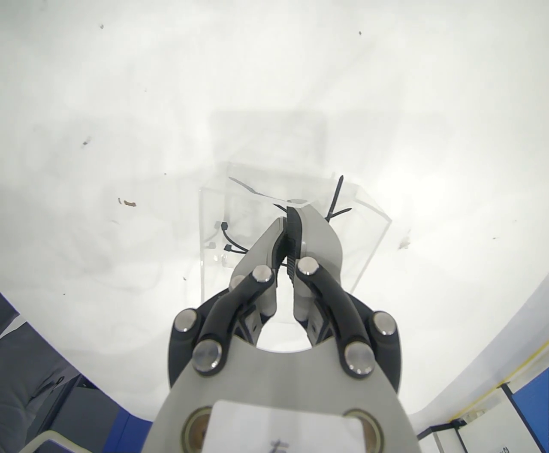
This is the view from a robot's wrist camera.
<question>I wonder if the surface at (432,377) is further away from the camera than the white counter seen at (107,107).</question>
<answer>yes</answer>
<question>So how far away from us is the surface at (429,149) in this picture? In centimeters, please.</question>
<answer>11.9 cm.</answer>
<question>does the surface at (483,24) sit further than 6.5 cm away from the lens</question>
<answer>yes</answer>
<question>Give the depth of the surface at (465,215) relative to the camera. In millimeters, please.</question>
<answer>The depth is 142 mm.</answer>
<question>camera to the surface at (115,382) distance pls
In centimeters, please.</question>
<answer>The camera is 29.0 cm from the surface at (115,382).</answer>
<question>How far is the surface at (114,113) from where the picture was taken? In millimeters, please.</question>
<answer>I'd estimate 105 mm.</answer>
